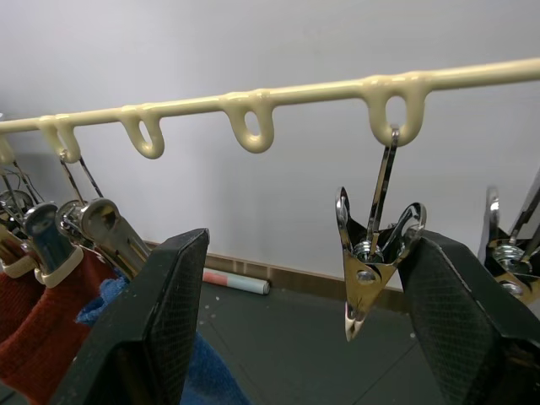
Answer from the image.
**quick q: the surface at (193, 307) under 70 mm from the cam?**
No

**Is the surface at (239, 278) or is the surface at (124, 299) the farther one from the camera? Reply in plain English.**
The surface at (239, 278), it's more distant.

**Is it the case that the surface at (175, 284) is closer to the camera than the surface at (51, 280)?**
Yes

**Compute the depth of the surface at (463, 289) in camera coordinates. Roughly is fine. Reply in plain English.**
69 mm, roughly.

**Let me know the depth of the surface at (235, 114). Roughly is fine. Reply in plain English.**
Somewhere near 90 mm.

